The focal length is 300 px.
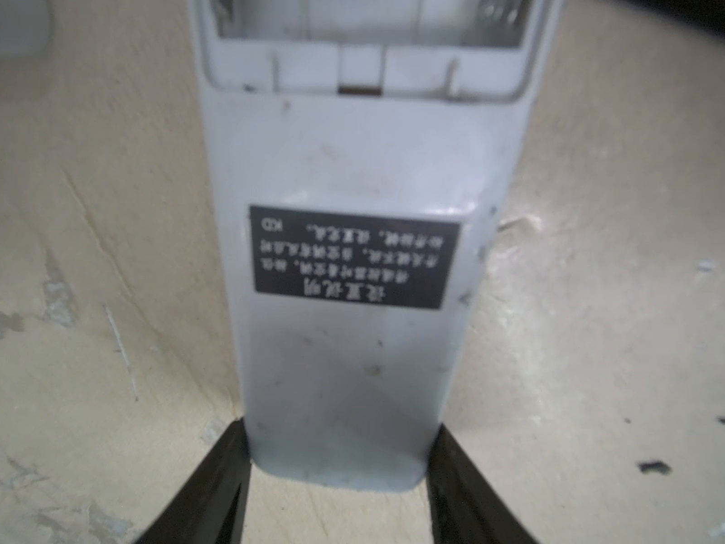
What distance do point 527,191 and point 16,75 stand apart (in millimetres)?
118

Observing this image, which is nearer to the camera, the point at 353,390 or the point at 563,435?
the point at 353,390

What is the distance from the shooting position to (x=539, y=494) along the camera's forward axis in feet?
0.363

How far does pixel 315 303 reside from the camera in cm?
6.1

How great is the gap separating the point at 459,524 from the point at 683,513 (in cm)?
8.8

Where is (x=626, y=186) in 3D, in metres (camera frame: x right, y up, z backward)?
(0.053, 0.016, -0.066)

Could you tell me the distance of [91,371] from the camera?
0.338 ft

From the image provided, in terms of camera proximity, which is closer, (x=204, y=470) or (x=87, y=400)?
(x=204, y=470)

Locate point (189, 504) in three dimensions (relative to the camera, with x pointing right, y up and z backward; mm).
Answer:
(-36, -45, -61)

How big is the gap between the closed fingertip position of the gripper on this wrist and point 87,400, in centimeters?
9.9

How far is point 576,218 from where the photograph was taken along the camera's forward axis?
70mm

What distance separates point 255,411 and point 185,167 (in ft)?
0.195

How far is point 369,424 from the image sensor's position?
0.254ft

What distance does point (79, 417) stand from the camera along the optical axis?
11.5cm

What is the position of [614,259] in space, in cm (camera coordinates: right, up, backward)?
(5.5, 0.3, -7.3)

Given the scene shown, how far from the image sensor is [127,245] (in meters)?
0.079

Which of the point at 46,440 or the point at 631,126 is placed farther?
the point at 46,440

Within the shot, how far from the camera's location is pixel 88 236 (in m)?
0.079

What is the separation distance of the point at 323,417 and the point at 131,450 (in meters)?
0.106

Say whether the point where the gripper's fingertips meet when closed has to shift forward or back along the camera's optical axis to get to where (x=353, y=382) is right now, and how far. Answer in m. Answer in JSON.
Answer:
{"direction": "back", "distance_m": 0.024}

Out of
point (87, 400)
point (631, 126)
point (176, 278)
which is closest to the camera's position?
point (631, 126)

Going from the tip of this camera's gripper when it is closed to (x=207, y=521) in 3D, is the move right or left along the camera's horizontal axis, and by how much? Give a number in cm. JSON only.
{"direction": "left", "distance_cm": 2.3}

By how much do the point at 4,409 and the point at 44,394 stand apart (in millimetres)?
30

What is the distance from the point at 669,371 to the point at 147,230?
13.9 cm

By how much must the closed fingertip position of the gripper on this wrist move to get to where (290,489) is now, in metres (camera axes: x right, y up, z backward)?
(-0.020, -0.034, -0.028)

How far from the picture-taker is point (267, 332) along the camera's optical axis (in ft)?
0.214

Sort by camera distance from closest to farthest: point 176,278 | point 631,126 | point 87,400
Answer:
point 631,126 → point 176,278 → point 87,400
